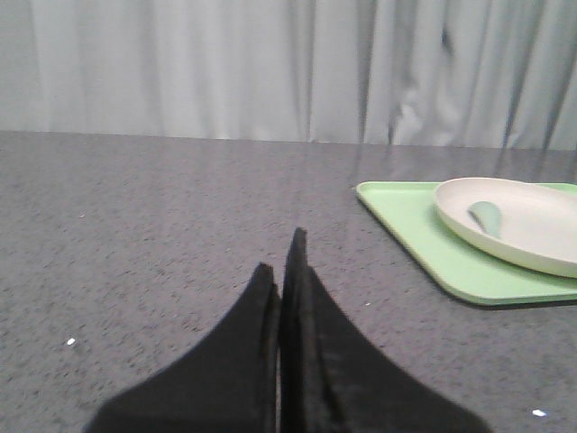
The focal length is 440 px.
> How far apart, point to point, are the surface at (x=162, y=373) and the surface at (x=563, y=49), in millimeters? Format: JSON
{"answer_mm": 1007}
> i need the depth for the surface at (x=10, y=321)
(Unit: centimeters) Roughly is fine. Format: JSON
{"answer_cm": 32}
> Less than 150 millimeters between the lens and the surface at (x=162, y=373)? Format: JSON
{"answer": true}
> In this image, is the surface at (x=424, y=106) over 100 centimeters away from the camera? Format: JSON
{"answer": false}
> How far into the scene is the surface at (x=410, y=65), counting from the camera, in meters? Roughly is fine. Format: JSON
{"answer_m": 0.82}
